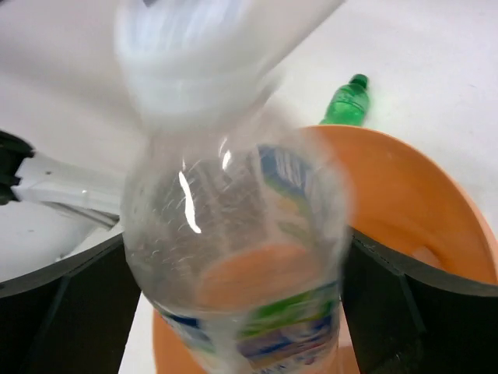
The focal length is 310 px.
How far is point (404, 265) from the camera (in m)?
0.089
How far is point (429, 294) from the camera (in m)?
0.067
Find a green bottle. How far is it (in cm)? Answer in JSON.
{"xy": [348, 108], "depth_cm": 48.7}
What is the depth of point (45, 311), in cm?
7.4
